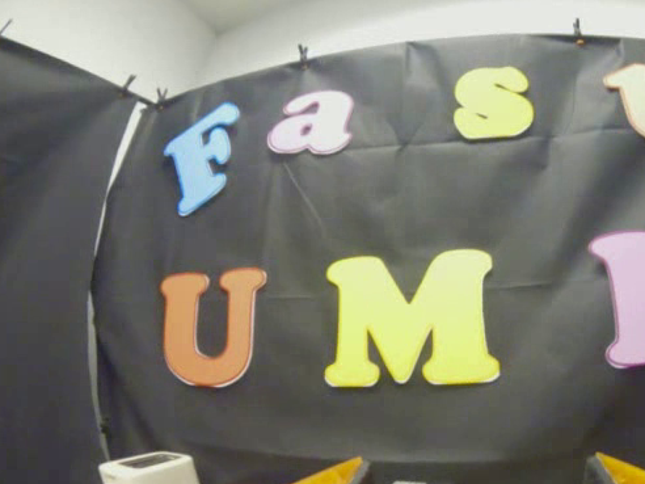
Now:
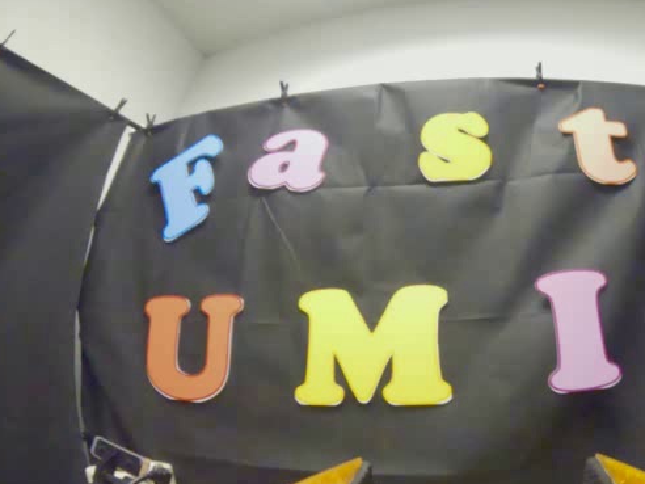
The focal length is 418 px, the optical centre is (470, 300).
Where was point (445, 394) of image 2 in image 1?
[491, 370]
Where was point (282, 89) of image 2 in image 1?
[301, 53]
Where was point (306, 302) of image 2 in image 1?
[334, 272]
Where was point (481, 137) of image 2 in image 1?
[521, 92]
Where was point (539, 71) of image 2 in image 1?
[577, 27]
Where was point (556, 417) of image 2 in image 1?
[614, 395]
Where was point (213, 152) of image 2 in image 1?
[228, 120]
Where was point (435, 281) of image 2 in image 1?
[478, 245]
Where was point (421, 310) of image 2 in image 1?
[463, 277]
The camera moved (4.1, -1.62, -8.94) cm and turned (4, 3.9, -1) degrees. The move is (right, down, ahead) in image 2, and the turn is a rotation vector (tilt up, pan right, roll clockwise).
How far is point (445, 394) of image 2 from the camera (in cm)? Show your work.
Match in image 1: (491, 370)
Lens distortion: too large to triangulate
Depth ≈ 87.7 cm
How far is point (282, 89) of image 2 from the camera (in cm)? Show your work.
Match in image 1: (301, 53)
Lens distortion: too large to triangulate
Depth ≈ 108.2 cm
